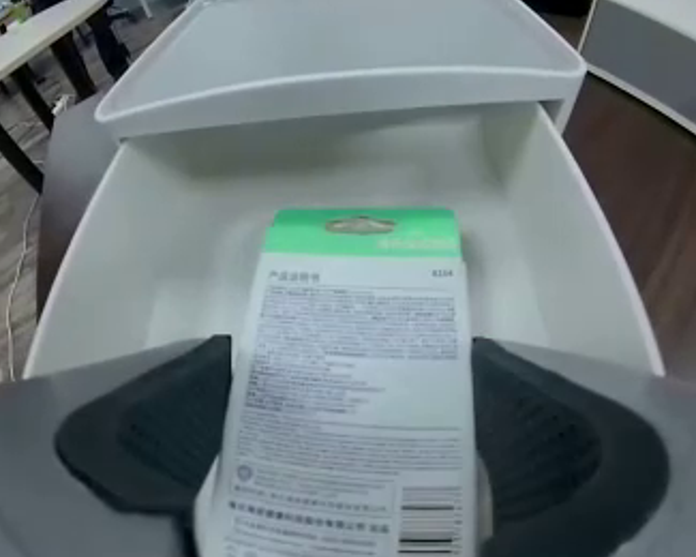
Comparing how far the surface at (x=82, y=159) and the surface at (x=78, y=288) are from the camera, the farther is the surface at (x=82, y=159).
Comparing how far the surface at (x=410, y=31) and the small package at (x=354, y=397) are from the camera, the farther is the surface at (x=410, y=31).
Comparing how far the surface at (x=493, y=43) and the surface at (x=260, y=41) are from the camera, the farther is the surface at (x=260, y=41).
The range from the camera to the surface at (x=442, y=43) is 10.5 cm.
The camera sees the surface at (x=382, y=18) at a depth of 12.1 cm.
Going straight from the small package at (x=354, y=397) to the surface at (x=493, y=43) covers 13.9 cm.
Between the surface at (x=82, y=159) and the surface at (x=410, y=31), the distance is 29.8 cm.
